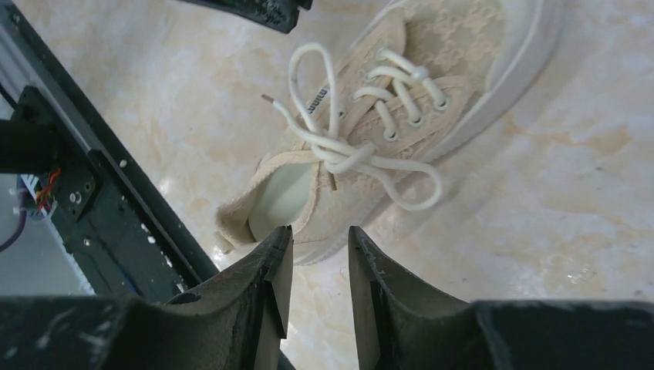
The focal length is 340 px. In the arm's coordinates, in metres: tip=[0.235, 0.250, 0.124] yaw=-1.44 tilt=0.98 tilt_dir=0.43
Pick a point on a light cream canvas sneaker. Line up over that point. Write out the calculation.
Light cream canvas sneaker: at (446, 58)
Going straight down, the gripper lands at: (381, 221)
Gap right in the image ≈ 0.050 m
Gap up in the image ≈ 0.099 m
Image right, in the arm's axes = (cos(yaw), sin(yaw)) = (cos(-1.44), sin(-1.44)) = (0.130, -0.991)
Image up, in the arm's axes = (-sin(yaw), cos(yaw)) = (0.991, 0.130)
Move = gap right × image right + gap up × image up = 0.050 × (0.130, -0.991) + 0.099 × (0.991, 0.130) = (0.105, -0.037) m
New position = tip + move = (0.235, 0.250) + (0.105, -0.037) = (0.340, 0.213) m
Length of the move = √(0.105² + (-0.037)²) = 0.111 m
Lined up to begin with (within 0.02 m)? 0.111 ≥ 0.02, so no
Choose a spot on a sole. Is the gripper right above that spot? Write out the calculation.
Sole: at (527, 65)
Going straight down, the gripper lands at: (381, 221)
Gap right in the image ≈ 0.092 m
Gap up in the image ≈ 0.089 m
Image right, in the arm's axes = (cos(yaw), sin(yaw)) = (cos(-1.44), sin(-1.44)) = (0.130, -0.991)
Image up, in the arm's axes = (-sin(yaw), cos(yaw)) = (0.991, 0.130)
Move = gap right × image right + gap up × image up = 0.092 × (0.130, -0.991) + 0.089 × (0.991, 0.130) = (0.100, -0.080) m
New position = tip + move = (0.235, 0.250) + (0.100, -0.080) = (0.335, 0.170) m
Length of the move = √(0.100² + (-0.080)²) = 0.128 m
Lined up (within 0.02 m)? 0.128 ≥ 0.02, so no
